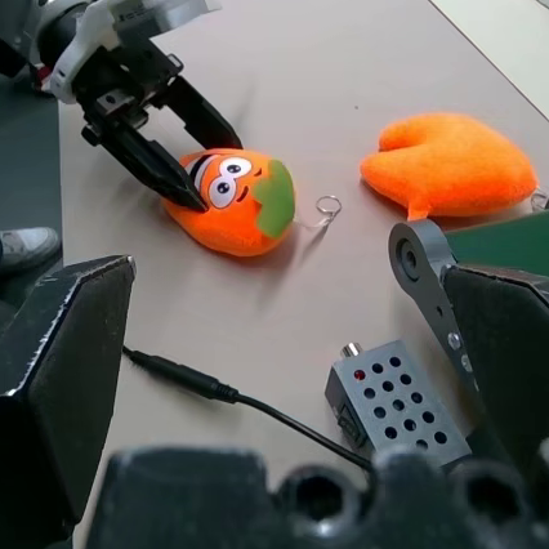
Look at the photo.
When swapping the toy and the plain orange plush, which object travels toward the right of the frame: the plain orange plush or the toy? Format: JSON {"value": "the toy"}
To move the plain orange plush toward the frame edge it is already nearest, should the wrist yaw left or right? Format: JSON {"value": "left"}
